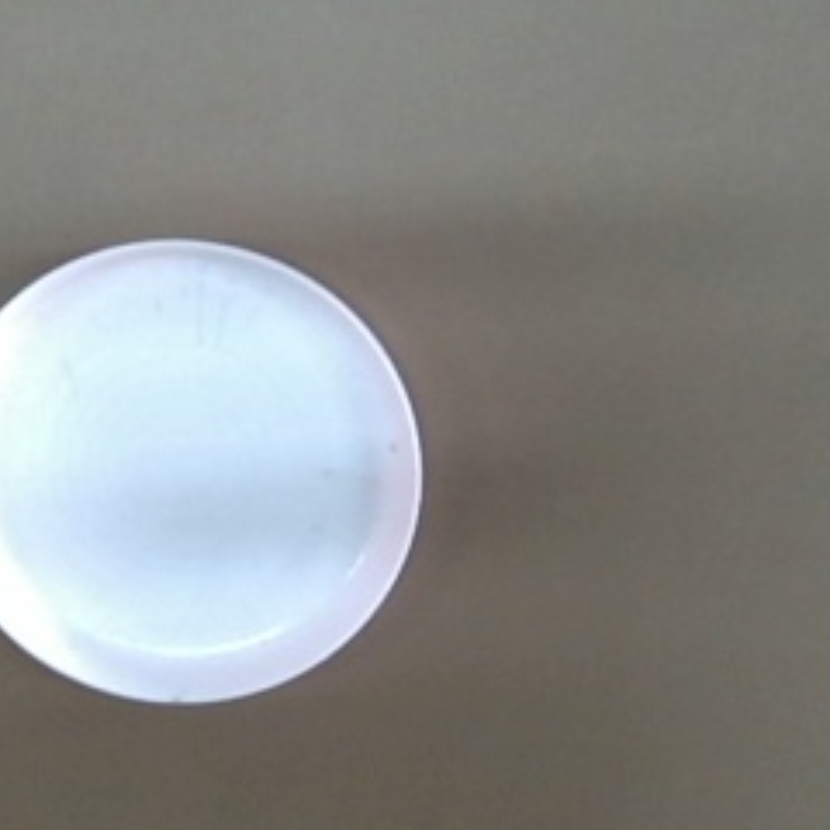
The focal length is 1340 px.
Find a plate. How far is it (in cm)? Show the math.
Location: (174, 444)
Edges: (178, 240), (178, 700)
Size in the image = 700 - 240 = 460 px
True size ≈ 18.3 cm
Distance from the camera = focal length · true size / size in the image = 1340 · 18.3 / 460 = 53.3 cm
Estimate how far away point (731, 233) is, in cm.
49.4
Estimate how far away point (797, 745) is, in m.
0.554
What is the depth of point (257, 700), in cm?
55.4
